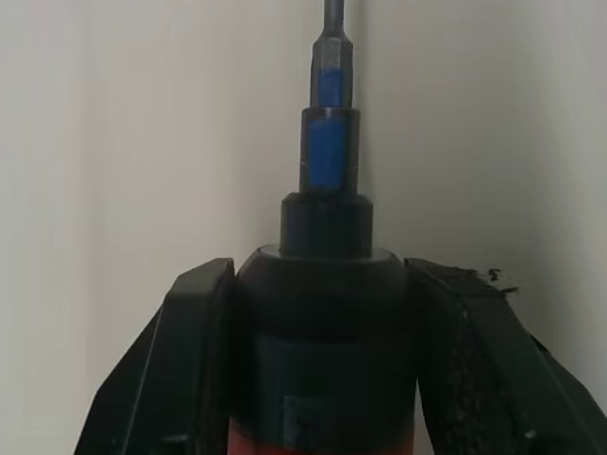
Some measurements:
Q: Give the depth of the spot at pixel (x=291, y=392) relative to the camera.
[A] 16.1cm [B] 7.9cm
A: [B]
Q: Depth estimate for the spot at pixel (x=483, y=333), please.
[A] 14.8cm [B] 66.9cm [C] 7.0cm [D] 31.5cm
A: [C]
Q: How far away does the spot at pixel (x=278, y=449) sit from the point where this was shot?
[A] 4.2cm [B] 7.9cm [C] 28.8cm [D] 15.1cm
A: [B]
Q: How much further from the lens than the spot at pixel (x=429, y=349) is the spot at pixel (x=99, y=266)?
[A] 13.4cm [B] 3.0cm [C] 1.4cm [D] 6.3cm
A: [D]
